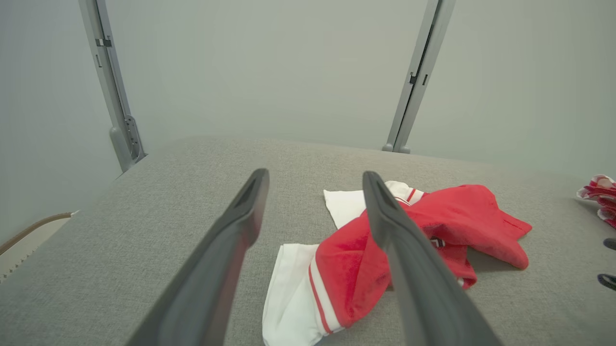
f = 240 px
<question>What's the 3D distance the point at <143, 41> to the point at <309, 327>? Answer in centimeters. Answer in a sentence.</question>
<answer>The direct distance between the point at <143, 41> and the point at <309, 327> works out to 93.6 centimeters.</answer>
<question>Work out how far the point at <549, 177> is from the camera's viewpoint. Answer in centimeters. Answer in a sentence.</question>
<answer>The point at <549, 177> has a depth from the camera of 51.8 centimeters.</answer>
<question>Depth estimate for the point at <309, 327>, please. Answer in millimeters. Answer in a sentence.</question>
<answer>The camera sees the point at <309, 327> at a depth of 196 millimeters.</answer>
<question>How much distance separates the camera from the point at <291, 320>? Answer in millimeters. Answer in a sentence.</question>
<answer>The range from the camera to the point at <291, 320> is 200 millimeters.</answer>
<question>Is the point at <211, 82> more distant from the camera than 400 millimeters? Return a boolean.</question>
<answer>True</answer>
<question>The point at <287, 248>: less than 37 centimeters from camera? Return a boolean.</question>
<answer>True</answer>
